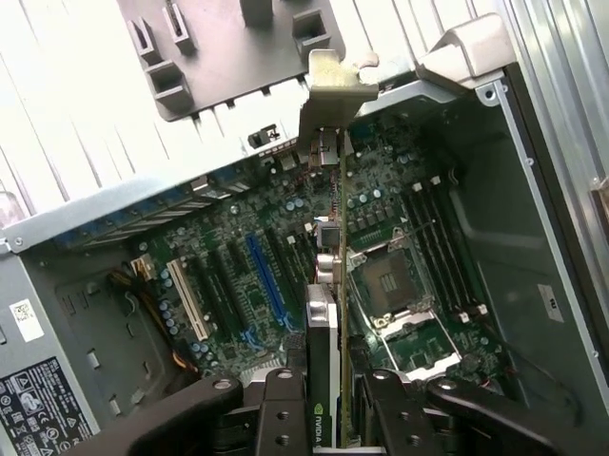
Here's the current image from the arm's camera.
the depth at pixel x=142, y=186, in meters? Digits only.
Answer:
0.23
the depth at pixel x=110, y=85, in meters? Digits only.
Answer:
0.39
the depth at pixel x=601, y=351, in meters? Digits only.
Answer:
0.25
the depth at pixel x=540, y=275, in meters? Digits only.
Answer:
0.29
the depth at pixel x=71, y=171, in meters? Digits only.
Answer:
0.39
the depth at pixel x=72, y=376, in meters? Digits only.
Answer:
0.24
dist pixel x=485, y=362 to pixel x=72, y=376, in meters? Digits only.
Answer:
0.38
